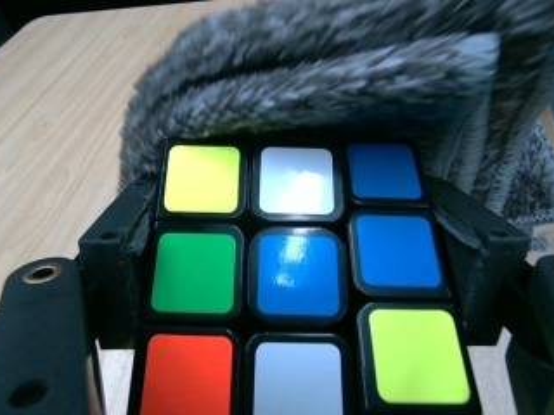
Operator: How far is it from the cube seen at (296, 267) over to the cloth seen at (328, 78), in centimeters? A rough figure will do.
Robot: 5 centimetres.
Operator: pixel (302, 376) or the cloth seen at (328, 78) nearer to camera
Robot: Pixel (302, 376).
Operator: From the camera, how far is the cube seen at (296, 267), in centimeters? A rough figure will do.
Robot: 8 centimetres.
